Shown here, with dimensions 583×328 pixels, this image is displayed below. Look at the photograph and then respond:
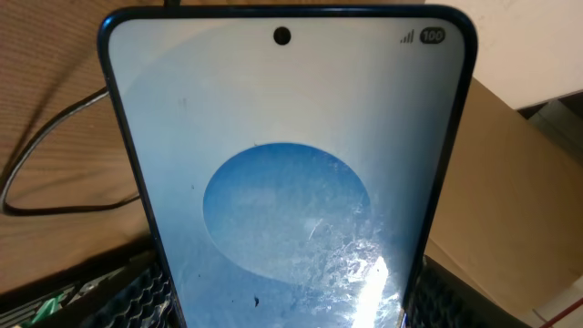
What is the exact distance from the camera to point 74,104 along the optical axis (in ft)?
0.694

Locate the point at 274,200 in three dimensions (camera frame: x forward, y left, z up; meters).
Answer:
(0.076, 0.005, -0.009)

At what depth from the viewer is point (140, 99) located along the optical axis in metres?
0.066

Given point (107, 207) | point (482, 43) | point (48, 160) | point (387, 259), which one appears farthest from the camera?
point (482, 43)

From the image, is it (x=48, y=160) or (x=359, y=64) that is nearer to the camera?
(x=359, y=64)

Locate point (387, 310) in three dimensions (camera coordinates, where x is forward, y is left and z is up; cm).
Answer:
(9.2, -2.9, -4.6)

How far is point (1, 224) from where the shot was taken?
24.8 centimetres

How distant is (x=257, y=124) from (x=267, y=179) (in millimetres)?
14

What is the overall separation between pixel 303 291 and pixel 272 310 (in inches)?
0.50

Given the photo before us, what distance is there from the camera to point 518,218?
31.47 inches

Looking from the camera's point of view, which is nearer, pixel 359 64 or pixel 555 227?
pixel 359 64

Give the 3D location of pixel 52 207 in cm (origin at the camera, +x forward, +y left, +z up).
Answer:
(27.9, 23.1, -4.1)

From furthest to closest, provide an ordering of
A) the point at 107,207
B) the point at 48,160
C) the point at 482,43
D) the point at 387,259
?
the point at 482,43 > the point at 107,207 > the point at 48,160 > the point at 387,259

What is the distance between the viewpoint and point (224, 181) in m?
0.075

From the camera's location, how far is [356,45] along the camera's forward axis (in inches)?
2.37

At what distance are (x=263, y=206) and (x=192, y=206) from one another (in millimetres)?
19

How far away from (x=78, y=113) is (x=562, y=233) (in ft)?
3.442

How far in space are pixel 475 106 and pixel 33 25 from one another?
0.942 meters

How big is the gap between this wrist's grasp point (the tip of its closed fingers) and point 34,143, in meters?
0.224

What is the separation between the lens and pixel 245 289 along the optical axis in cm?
8.9

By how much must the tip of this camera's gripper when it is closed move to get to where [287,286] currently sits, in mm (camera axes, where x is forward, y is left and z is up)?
(-7, 1, -3)

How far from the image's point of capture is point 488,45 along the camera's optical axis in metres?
0.669

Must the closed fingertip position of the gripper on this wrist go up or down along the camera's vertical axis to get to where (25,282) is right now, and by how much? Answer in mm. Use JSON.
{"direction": "down", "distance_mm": 106}

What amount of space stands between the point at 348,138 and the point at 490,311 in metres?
0.049

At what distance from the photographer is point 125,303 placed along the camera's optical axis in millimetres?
75

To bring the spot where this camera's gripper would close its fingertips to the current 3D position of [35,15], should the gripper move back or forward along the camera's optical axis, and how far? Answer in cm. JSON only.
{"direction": "forward", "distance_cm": 5.9}

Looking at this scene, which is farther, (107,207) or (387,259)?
(107,207)
